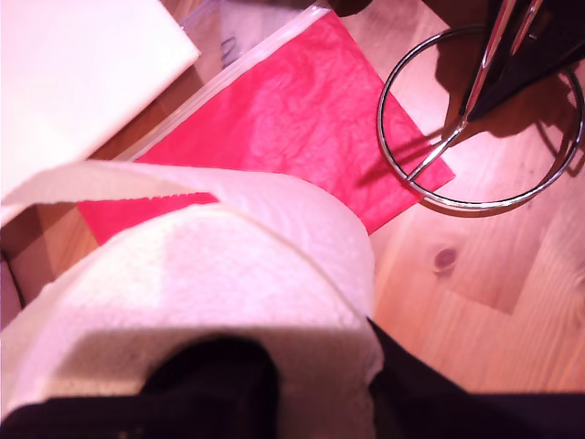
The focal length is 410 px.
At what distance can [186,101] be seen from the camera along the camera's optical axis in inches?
13.00

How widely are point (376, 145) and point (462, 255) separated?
0.330 ft

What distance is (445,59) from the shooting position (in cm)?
30.7

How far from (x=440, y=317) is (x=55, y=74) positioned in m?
0.308

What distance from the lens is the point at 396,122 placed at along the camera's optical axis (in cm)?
30.8

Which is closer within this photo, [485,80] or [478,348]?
[485,80]

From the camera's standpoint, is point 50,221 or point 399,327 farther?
point 50,221

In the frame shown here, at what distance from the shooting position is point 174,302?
0.091m

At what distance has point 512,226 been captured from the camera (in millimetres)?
292

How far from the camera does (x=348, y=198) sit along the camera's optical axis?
1.006 ft

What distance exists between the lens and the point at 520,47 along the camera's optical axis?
0.798 ft

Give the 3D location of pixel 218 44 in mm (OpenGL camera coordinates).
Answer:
(-65, 144, -332)

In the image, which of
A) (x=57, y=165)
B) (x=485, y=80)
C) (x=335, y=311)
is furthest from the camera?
(x=57, y=165)

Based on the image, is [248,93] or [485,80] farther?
[248,93]

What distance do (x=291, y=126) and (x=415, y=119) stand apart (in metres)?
0.093

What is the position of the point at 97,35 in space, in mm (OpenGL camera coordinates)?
(-131, 123, -269)

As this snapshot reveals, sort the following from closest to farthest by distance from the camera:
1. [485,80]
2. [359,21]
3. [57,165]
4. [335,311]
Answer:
[335,311] → [485,80] → [57,165] → [359,21]

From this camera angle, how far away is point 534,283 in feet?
0.943

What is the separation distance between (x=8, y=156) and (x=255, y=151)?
0.551ft

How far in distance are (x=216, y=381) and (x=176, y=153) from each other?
275 millimetres

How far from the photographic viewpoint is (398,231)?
30.3 cm

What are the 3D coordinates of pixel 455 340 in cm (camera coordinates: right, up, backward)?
(11.0, -8.2, -29.2)

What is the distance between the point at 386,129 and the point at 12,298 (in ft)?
1.061
